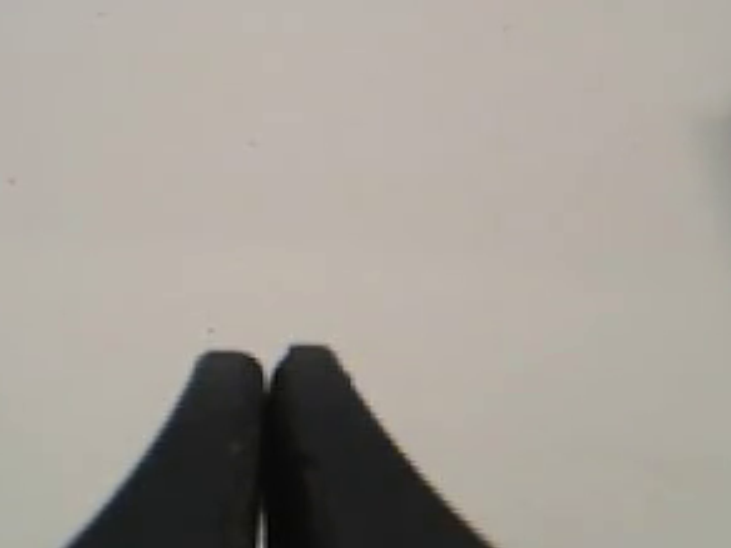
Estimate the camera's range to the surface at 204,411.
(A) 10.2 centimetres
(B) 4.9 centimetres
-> A
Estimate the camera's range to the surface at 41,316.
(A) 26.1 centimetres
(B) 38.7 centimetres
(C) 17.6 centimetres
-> B
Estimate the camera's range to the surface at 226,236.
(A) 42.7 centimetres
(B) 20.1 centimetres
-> A
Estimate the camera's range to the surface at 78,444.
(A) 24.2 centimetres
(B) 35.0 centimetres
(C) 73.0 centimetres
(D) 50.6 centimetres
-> B
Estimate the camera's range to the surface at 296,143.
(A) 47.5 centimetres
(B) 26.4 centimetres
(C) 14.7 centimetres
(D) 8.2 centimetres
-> A
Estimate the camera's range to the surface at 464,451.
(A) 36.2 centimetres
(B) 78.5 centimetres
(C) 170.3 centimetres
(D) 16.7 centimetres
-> A
